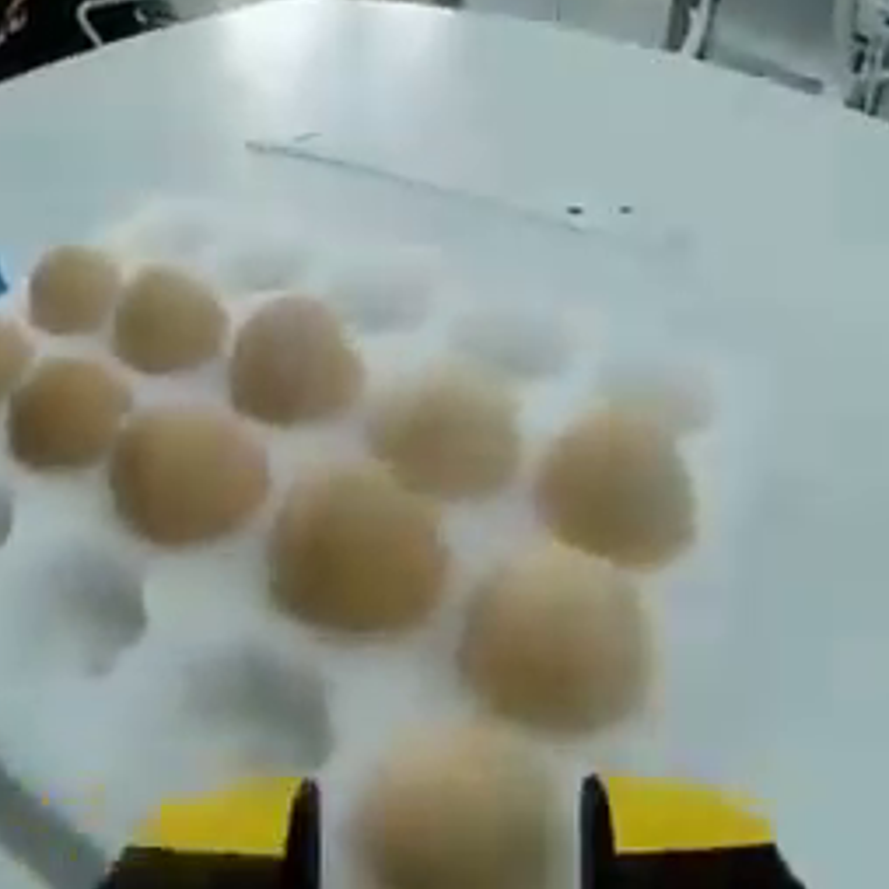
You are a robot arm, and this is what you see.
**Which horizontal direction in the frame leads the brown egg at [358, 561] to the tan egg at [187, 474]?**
Left

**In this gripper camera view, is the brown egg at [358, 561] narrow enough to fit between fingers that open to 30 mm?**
No

